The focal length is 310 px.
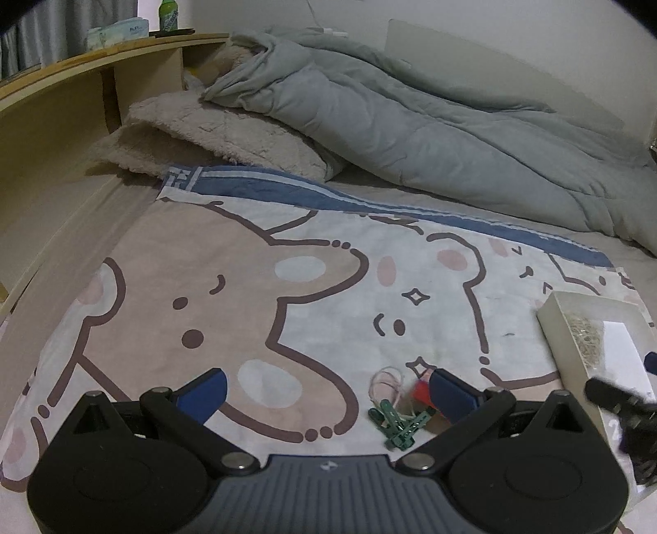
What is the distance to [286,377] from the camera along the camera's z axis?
0.299 m

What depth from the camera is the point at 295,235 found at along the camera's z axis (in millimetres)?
442

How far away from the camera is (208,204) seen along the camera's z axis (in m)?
0.453

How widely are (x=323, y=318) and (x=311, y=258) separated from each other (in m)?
0.100

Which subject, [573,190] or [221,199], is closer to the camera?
[221,199]

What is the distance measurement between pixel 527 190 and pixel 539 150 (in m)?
0.148

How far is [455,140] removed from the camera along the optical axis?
579 mm

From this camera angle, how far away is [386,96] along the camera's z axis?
0.594m

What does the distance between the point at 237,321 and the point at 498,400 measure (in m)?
0.293

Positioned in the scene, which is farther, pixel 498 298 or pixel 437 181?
pixel 437 181

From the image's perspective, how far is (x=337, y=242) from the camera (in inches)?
17.10

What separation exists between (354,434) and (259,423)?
87mm

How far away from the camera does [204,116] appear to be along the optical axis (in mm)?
444

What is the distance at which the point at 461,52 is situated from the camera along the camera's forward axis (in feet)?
2.435

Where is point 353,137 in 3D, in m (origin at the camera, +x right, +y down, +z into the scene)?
(0.049, -0.307, 0.521)

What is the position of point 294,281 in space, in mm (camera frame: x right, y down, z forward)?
(-43, -23, 389)

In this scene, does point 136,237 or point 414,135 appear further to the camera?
point 414,135
